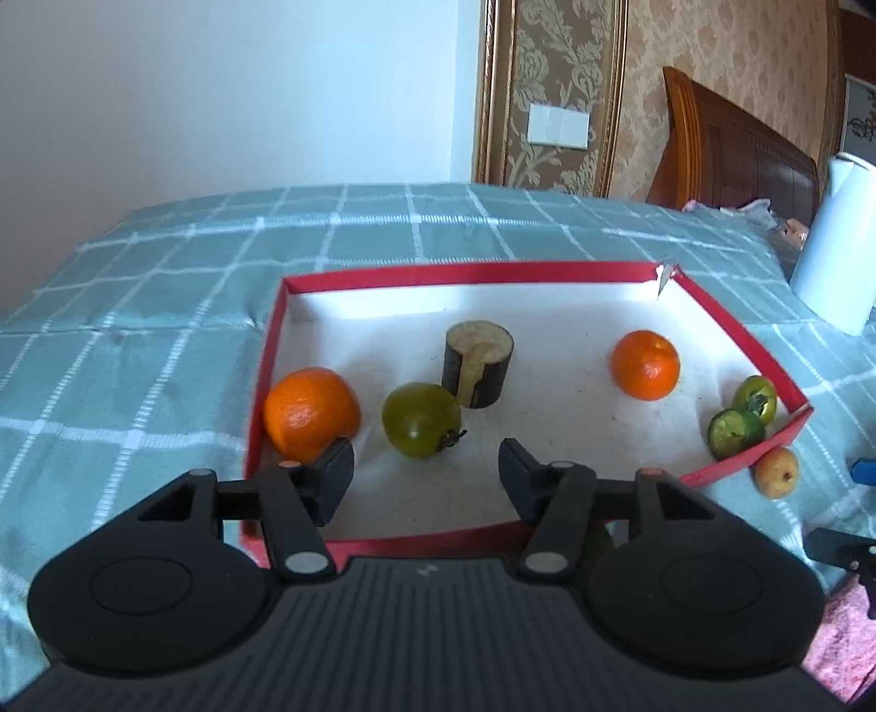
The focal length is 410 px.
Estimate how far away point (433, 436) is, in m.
0.166
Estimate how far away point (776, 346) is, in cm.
28.2
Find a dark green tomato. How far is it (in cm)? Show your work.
Location: (421, 416)
Opposite edges: (387, 436), (455, 401)
Apparent size = √((455 − 387)² + (436 − 401)²) = 76 px
Actual size ≈ 3.3 cm
Distance from the camera = focal length × actual size ÷ apparent size = 410 × 3.3 ÷ 76 = 17.8 cm
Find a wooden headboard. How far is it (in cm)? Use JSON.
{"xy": [722, 156], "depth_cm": 94.2}
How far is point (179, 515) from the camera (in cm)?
7.9
